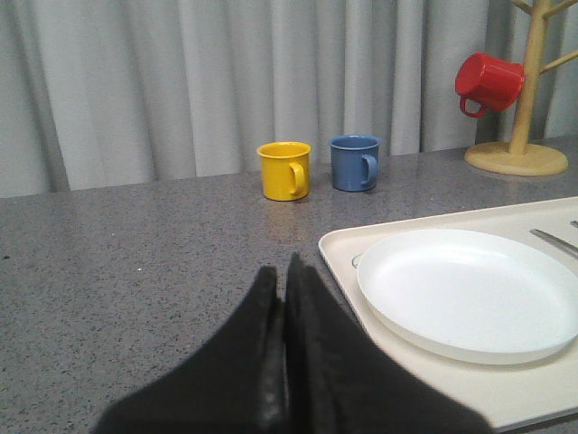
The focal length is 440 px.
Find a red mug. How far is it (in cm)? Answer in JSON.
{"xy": [489, 80], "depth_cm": 65.9}
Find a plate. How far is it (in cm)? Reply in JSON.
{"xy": [476, 297], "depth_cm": 39.6}
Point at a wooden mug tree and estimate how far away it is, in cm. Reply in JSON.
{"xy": [518, 157], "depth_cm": 72.8}
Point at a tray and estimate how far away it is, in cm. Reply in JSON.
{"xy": [515, 395], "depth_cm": 29.6}
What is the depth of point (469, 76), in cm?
69.4
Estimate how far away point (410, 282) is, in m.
0.422
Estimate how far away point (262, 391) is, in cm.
6.4
